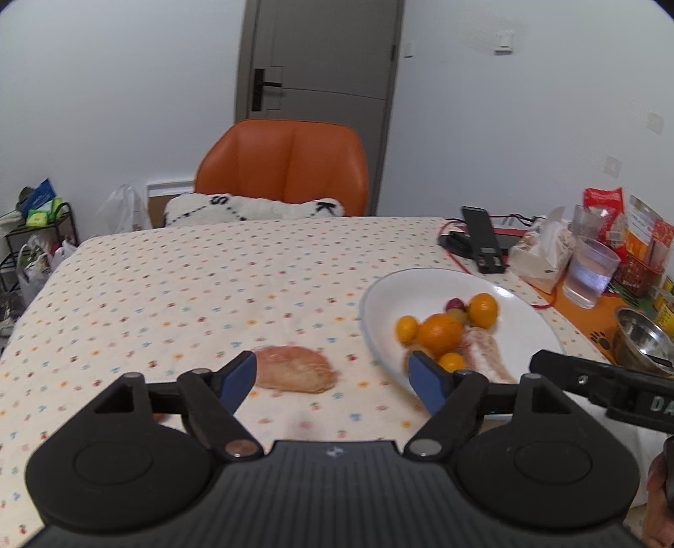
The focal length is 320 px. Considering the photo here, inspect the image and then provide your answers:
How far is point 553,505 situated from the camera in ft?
0.114

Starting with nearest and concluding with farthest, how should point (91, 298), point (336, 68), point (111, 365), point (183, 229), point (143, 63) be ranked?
point (111, 365)
point (91, 298)
point (183, 229)
point (143, 63)
point (336, 68)

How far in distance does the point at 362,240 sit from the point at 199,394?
43.6 cm

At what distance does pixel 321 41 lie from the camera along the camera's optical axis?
131.6 cm

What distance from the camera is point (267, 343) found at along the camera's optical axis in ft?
0.909

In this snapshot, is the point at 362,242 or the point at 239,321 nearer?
the point at 239,321

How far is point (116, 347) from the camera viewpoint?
0.240m

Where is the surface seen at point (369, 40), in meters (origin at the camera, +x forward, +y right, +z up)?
(1.377, 0.195, 1.357)

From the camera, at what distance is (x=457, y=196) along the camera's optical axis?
125.3 centimetres

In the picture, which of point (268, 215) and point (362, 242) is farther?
point (268, 215)

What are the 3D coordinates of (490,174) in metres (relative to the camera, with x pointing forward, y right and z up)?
(1.047, 0.599, 0.412)

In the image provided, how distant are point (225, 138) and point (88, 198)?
121.2 cm

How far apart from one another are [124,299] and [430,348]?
1.076 ft

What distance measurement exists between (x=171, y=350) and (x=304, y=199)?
0.644 meters

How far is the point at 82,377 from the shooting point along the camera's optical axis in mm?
201

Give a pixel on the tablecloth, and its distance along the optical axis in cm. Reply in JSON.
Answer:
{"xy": [169, 287], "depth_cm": 33.3}

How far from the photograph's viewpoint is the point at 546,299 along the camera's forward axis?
0.396 m

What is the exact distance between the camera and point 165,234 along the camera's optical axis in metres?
0.452
